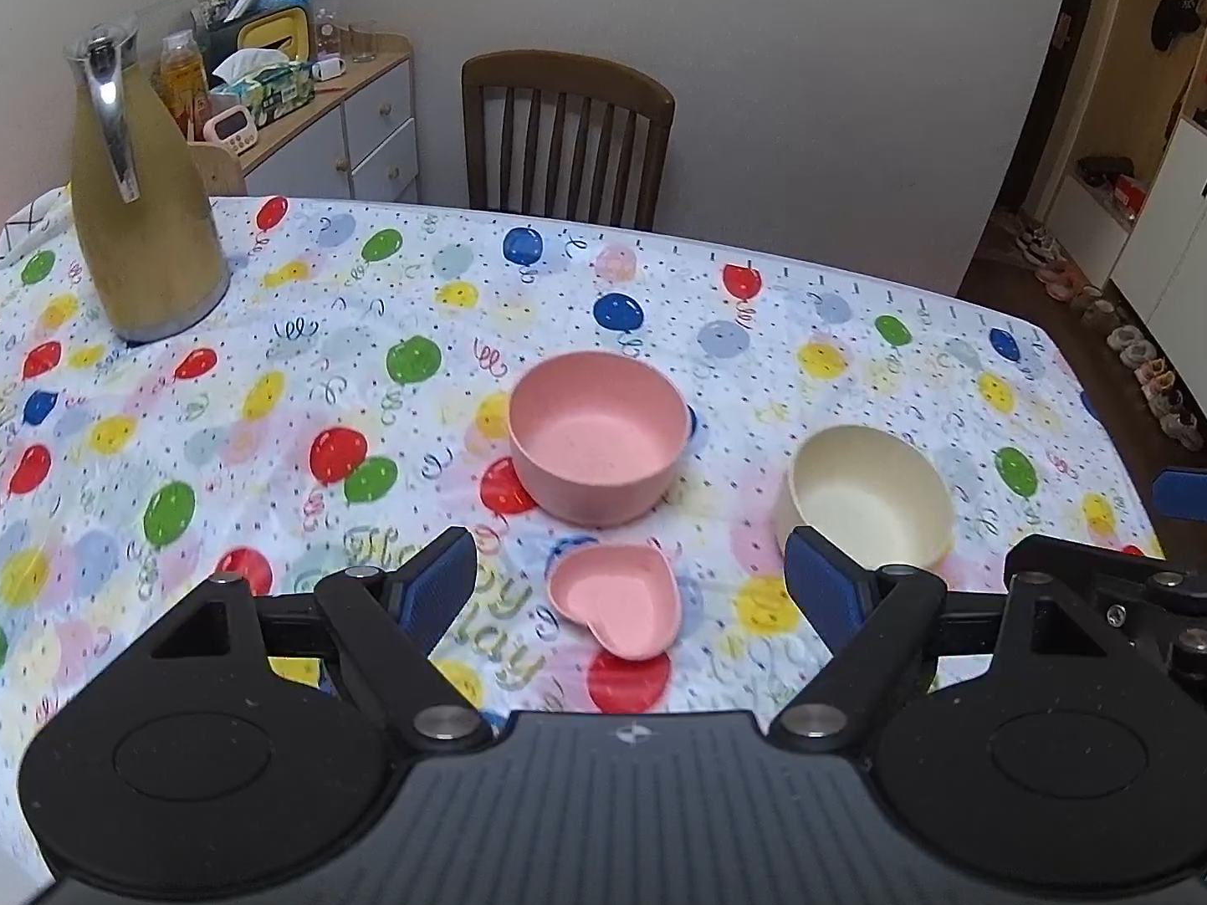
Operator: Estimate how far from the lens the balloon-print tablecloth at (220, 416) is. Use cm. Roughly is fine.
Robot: 40 centimeters
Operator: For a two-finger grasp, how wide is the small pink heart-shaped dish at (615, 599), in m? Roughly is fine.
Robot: 0.07 meters
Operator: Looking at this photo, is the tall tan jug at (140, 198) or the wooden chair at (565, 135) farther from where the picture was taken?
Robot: the wooden chair
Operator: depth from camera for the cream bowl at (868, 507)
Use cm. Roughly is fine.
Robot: 41 centimeters
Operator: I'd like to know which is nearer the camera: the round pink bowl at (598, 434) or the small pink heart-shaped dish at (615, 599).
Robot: the small pink heart-shaped dish
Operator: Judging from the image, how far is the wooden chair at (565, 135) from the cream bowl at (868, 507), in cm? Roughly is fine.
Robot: 102 centimeters
